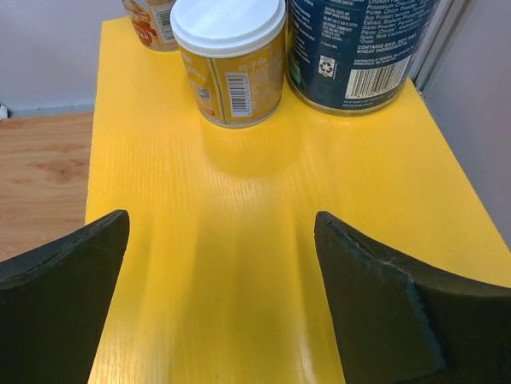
<question>From the tips of the fingers, how far forward along the approach axis is the lid? Use a full sentence.</question>
<answer>Counting only the direction the gripper points, the lid is ahead of the jaw tips by 4.1 in.</answer>
<question>What distance lies between the blue silver-topped can and the tips of the gripper? Use a full sentence.</question>
<answer>The separation between the fingertips and the blue silver-topped can measures 4.7 in.</answer>
